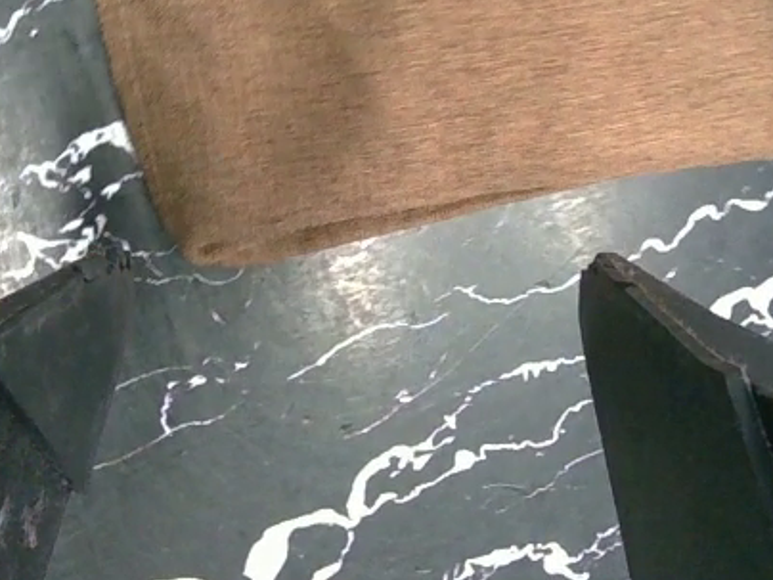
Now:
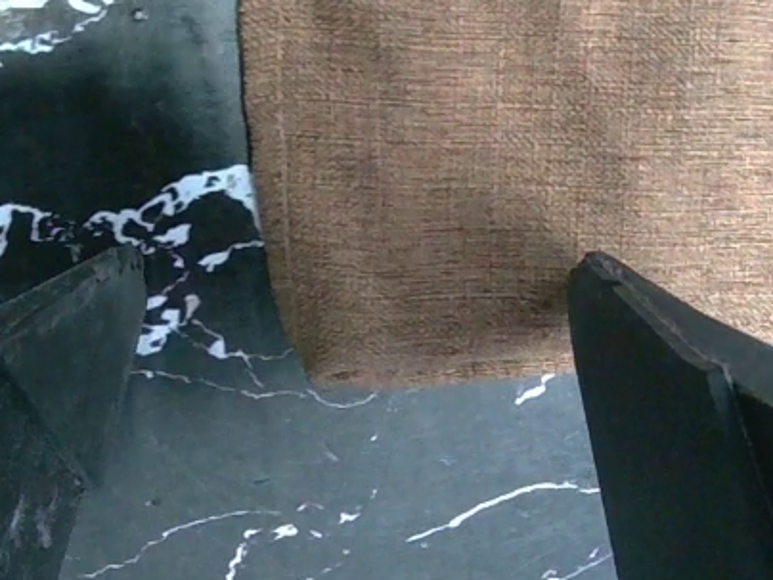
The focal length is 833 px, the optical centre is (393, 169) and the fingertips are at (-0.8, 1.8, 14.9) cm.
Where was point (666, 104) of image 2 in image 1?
[388, 34]
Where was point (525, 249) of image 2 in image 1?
[315, 147]
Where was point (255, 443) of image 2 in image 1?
[163, 317]
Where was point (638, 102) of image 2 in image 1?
[369, 36]
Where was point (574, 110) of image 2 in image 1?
[330, 49]
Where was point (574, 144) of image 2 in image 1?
[334, 72]
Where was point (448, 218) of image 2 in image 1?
[261, 135]
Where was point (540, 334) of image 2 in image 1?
[337, 201]
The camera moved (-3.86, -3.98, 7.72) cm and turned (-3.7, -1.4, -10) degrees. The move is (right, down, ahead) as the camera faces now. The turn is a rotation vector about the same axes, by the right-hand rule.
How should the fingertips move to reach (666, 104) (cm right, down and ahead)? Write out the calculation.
Same point in image 1: (388, 34)
Lens distortion: small
With the camera's turn undone = (388, 34) rotated by (3.7, 1.4, 10) degrees = (437, -19)
Shift in x = 437 − 666 = -229 px
Pixels from centre = 437 − 393 = 44 px
Depth = (focal length × move right − pixels from centre × move ahead) / shift = (833 × (-3.86) − 44 × 7.72) / (-229) = (-3215.38 − 339.68) / (-229) = -3555.06 / (-229) = 15.5 cm
Right of the camera = (x − centre x) × depth / focal length = (666 − 393) × 15.5 / 833 = 5.1 cm
Down from the camera = (y − centre y) × depth / focal length = (104 − 169) × 15.5 / 833 = -1.2 cm
From the fingertips = (right, down, depth) − fingertips = (5.1, -1.2, 15.5) − (-0.8, 1.8, 14.9) = (5.9, -3.0, 0.6) cm
Between the fingers? no
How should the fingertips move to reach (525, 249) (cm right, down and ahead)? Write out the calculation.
Same point in image 1: (315, 147)
Lens distortion: small
With the camera's turn undone = (315, 147) rotated by (3.7, 1.4, 10) degrees = (345, 82)
Shift in x = 345 − 525 = -180 px
Pixels from centre = 345 − 393 = -48 px
Depth = (focal length × move right − pixels from centre × move ahead) / shift = (833 × (-3.86) − (-48) × 7.72) / (-180) = (-3215.38 − (-370.56)) / (-180) = -2844.82 / (-180) = 15.8 cm
Right of the camera = (x − centre x) × depth / focal length = (525 − 393) × 15.8 / 833 = 2.5 cm
Down from the camera = (y − centre y) × depth / focal length = (249 − 169) × 15.8 / 833 = 1.5 cm
From the fingertips = (right, down, depth) − fingertips = (2.5, 1.5, 15.8) − (-0.8, 1.8, 14.9) = (3.3, -0.3, 0.9) cm
Between the fingers? maybe
